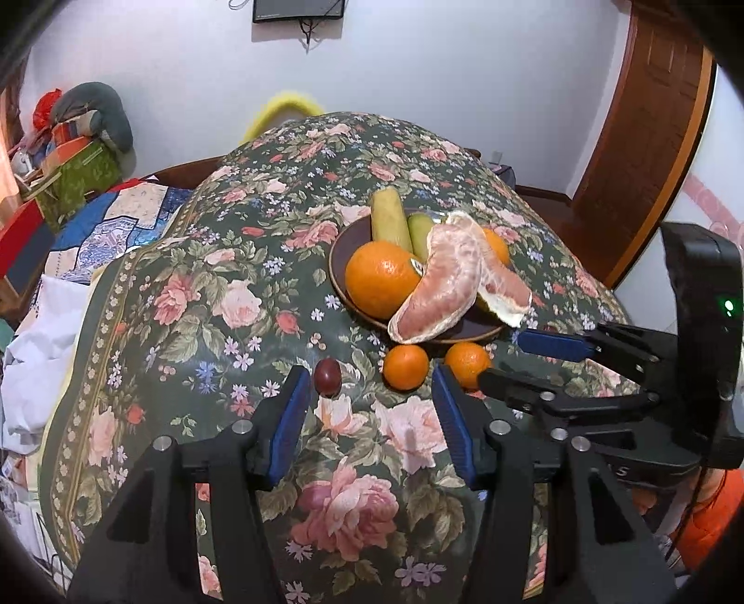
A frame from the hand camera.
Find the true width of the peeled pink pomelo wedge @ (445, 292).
4.2 cm.
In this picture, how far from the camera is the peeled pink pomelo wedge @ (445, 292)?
19.6 cm.
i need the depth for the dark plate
23.0 cm.
